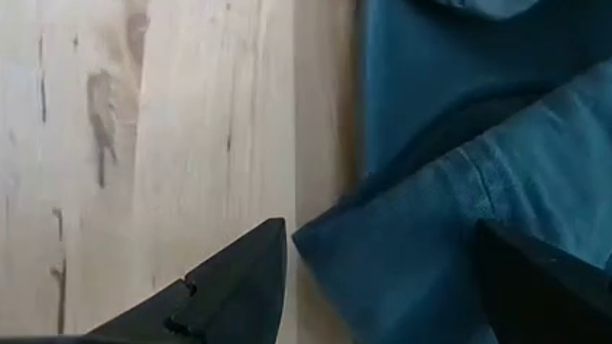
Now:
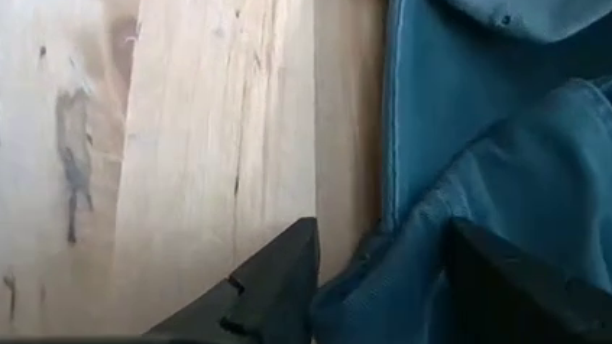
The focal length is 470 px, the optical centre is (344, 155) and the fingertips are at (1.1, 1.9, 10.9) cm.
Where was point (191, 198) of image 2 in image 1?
[192, 156]
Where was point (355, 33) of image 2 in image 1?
[331, 21]
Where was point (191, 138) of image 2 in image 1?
[192, 108]
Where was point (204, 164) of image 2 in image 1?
[202, 128]
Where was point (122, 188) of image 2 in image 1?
[138, 146]
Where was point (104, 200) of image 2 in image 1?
[125, 155]
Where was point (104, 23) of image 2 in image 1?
[122, 18]
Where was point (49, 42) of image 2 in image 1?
[81, 34]
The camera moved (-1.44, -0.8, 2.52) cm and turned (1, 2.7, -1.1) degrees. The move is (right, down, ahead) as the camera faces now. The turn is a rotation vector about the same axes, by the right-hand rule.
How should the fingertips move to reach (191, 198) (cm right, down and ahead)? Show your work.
Match in image 1: (192, 156)
Lens distortion: small
Without the rotation = (192, 156) rotated by (-1, -2.7, 1.1) degrees = (167, 161)
Shift in y = 161 - 198 = -37 px
Pixels from centre = 161 - 155 = 6 px
Depth = (focal length · move down - pixels from centre · move ahead) / shift = (470 · (-0.8) - 6 · 2.52) / (-37) = (-376 - 15.12) / (-37) = -391.12 / (-37) = 10.6 cm
Right of the camera = (x - centre x) · depth / focal length = (191 - 344) · 10.6 / 470 = -3.5 cm
Down from the camera = (y - centre y) · depth / focal length = (198 - 155) · 10.6 / 470 = 1.0 cm
Offset = (right, down, depth) - fingertips = (-3.5, 1.0, 10.6) - (1.1, 1.9, 10.9) = (-4.6, -0.9, -0.3) cm
Would closing now pinch that exact spot? maybe
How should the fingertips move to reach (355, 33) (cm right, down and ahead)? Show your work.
Match in image 1: (331, 21)
Lens distortion: small
Without the rotation = (331, 21) rotated by (-1, -2.7, 1.1) degrees = (311, 29)
Shift in x = 311 - 355 = -44 px
Pixels from centre = 311 - 344 = -33 px
Depth = (focal length · move right - pixels from centre · move ahead) / shift = (470 · (-1.44) - (-33) · 2.52) / (-44) = (-676.8 - (-83.16)) / (-44) = -593.64 / (-44) = 13.5 cm
Right of the camera = (x - centre x) · depth / focal length = (355 - 344) · 13.5 / 470 = 0.3 cm
Down from the camera = (y - centre y) · depth / focal length = (33 - 155) · 13.5 / 470 = -3.5 cm
Offset = (right, down, depth) - fingertips = (0.3, -3.5, 13.5) - (1.1, 1.9, 10.9) = (-0.8, -5.4, 2.6) cm
Would closing now pinch that exact spot? no
